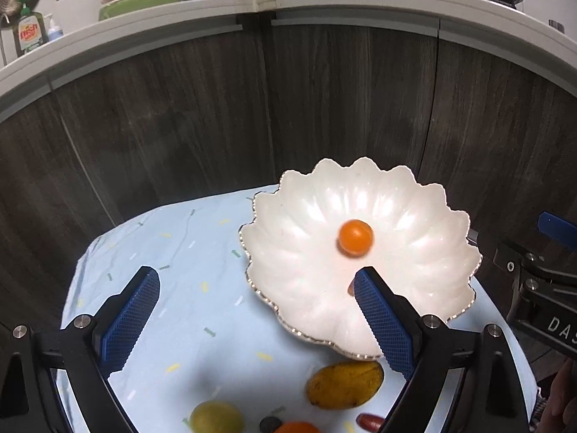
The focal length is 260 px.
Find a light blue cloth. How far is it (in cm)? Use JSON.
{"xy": [185, 289], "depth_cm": 30.0}
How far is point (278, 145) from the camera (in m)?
0.663
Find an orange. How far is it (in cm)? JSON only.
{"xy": [356, 236], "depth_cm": 28.4}
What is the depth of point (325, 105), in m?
0.485
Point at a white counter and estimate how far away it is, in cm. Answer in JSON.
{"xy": [177, 20], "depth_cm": 35.0}
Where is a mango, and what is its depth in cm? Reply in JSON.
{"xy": [344, 385], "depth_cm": 16.6}
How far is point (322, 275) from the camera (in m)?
0.291
